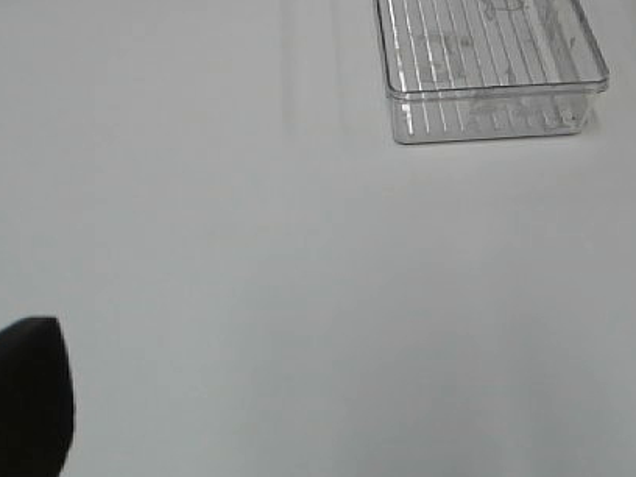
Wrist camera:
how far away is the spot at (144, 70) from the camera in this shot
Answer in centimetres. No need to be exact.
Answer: 52 cm.
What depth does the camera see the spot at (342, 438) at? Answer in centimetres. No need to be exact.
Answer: 37 cm.
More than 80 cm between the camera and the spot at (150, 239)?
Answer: No.
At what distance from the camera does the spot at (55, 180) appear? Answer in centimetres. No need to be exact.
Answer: 47 cm.
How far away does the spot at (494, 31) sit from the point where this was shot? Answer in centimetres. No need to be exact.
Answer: 53 cm.
